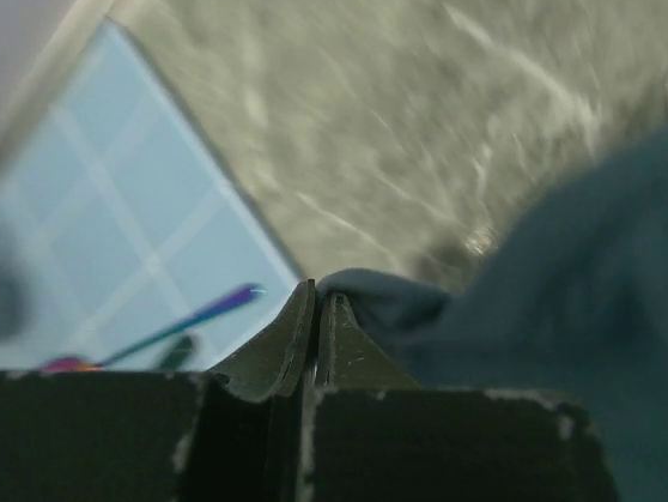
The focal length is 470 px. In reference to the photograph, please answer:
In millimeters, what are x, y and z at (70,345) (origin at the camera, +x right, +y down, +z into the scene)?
(-200, 72, 358)

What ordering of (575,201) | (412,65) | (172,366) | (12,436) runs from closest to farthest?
(12,436) → (575,201) → (412,65) → (172,366)

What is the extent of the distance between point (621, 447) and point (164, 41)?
356 mm

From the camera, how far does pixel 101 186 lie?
1.125 ft

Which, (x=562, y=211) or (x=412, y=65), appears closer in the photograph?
(x=562, y=211)

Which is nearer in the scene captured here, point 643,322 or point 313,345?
point 313,345

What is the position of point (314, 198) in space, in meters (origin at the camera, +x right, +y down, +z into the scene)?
(-0.012, -0.032, 0.281)

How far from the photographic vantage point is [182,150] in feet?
1.024

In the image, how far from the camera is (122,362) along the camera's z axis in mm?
339

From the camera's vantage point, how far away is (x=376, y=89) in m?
0.264

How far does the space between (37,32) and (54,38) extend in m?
0.013

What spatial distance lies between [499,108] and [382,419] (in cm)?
23.9

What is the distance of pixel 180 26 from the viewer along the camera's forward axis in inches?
12.39

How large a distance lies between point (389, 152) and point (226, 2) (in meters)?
0.151

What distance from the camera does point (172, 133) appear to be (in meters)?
0.315

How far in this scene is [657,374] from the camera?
19.6 centimetres

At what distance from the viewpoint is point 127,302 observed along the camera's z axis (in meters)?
0.336

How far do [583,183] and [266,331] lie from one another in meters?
0.190

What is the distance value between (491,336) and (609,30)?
16.0 cm

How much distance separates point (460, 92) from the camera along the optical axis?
24.7 centimetres

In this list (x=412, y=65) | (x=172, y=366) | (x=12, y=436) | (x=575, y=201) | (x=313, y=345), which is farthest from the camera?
(x=172, y=366)

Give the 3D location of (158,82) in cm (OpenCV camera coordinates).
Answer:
(-12.0, -11.5, 31.8)

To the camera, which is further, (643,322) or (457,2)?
(457,2)
